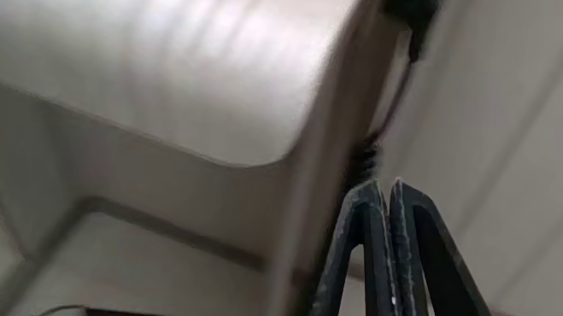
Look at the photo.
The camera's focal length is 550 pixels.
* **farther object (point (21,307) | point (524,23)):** point (21,307)
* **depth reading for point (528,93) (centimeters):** 61.7
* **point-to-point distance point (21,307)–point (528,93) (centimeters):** 89.6
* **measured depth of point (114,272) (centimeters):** 103.7
